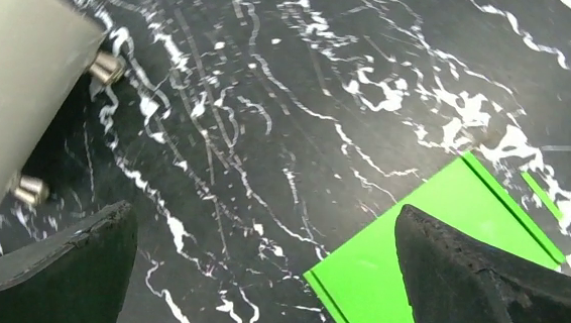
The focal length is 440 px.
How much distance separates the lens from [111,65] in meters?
0.367

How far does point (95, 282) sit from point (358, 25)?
0.274 meters

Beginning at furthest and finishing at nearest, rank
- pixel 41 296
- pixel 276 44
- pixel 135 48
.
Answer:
pixel 135 48 → pixel 276 44 → pixel 41 296

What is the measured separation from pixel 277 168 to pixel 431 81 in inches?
4.91

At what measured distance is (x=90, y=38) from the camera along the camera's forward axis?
0.312m

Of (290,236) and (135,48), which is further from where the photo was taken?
(135,48)

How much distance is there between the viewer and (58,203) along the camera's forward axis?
0.380m

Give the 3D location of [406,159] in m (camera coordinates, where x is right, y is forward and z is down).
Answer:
(0.083, 0.302, -0.001)

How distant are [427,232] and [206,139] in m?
0.253

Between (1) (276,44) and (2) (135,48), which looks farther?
(2) (135,48)

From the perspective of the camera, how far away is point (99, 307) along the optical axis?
4.53 inches

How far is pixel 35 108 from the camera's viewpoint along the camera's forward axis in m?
0.298

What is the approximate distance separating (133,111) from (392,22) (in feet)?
0.734

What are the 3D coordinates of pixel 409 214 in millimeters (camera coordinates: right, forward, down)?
(38, 136, 16)

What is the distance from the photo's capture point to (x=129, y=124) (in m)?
0.372

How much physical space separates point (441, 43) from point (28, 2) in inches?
10.44

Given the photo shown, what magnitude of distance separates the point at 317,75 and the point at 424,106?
81mm

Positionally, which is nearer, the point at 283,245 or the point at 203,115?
the point at 283,245

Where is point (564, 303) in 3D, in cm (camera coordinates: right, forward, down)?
(4.2, 6.7, 2.2)

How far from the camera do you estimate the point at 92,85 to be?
39.0 cm

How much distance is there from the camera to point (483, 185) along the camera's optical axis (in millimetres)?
264

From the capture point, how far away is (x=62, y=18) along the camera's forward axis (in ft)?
0.882

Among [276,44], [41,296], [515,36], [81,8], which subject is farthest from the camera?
[81,8]
